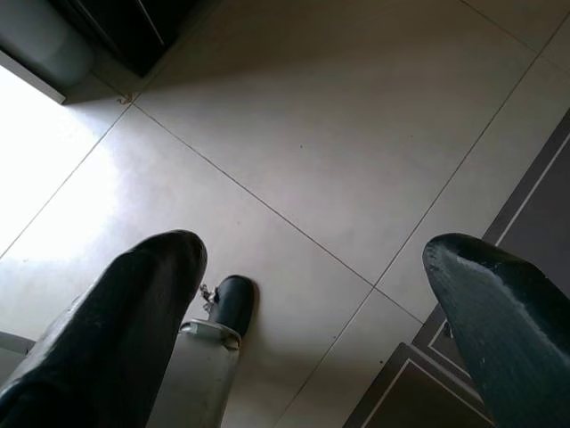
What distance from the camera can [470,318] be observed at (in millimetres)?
79

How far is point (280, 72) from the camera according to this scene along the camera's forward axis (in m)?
0.77

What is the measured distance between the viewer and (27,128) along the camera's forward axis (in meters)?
0.70

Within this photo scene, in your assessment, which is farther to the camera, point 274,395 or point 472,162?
point 472,162

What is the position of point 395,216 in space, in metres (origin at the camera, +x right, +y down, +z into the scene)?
(0.217, 0.014, 0.701)

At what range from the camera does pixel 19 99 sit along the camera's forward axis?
0.71 m

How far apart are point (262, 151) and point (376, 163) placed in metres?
0.23

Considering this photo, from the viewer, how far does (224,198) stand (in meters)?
0.70

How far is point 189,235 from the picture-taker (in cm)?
10.1

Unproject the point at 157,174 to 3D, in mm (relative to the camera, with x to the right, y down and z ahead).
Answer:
(-245, -67, 699)

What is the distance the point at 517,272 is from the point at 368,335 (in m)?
0.65

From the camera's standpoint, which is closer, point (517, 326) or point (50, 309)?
point (517, 326)

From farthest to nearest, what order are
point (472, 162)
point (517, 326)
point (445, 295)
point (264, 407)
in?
point (472, 162) → point (264, 407) → point (445, 295) → point (517, 326)

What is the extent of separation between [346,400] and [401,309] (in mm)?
192

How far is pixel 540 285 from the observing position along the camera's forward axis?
66 millimetres

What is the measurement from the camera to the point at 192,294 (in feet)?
0.33

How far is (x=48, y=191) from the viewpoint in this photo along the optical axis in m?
0.69

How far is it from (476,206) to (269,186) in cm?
41.1

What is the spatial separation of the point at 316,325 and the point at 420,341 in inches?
7.64

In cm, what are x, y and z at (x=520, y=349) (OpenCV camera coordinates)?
(4.2, 2.5, 6.4)

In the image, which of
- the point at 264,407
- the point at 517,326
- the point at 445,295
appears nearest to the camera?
the point at 517,326

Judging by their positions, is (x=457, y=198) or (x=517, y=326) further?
(x=457, y=198)

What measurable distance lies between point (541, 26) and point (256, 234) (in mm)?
808
